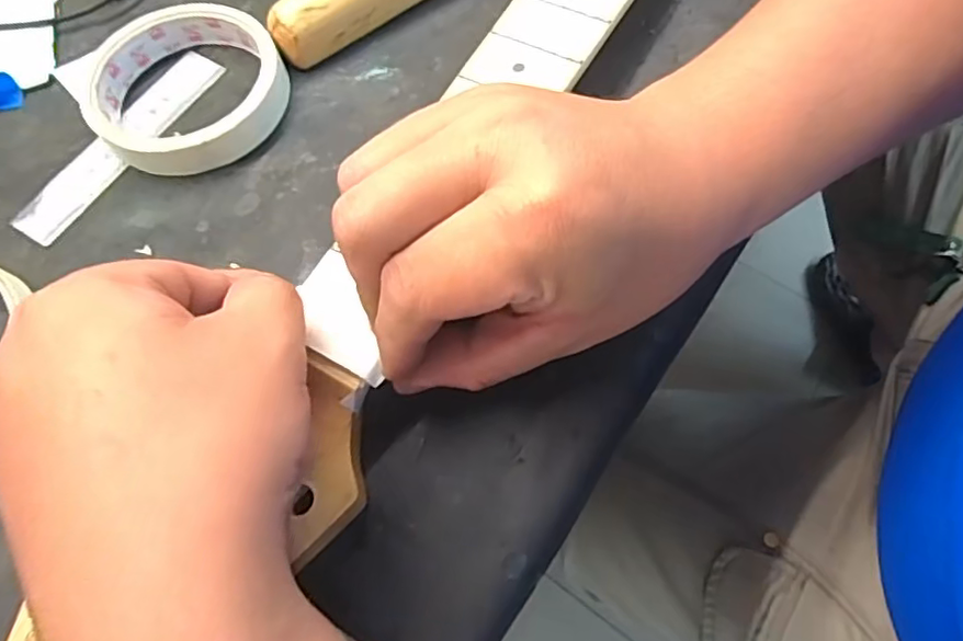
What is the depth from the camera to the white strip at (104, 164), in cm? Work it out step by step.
Edge pixels: (27, 237), (207, 58)
Physical span across the view ≈ 12.2 cm
Span in pixels = √((207 - 27)² + (237 - 58)²) = 254 px
Focal length ≈ 630 px
Distance from the camera = focal length × physical span / span in pixels = 630 × 12.2 / 254 = 30.3 cm
